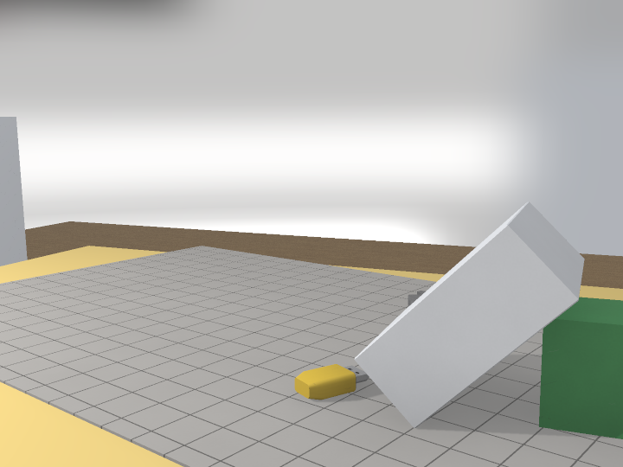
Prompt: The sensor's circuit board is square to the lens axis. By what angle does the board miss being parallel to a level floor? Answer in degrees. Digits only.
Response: 81

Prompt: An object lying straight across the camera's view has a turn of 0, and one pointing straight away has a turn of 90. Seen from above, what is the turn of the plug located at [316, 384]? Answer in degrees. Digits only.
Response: 32

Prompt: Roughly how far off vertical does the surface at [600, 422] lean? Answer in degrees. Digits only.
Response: 0

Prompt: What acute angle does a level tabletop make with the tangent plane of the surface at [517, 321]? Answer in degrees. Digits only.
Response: 90

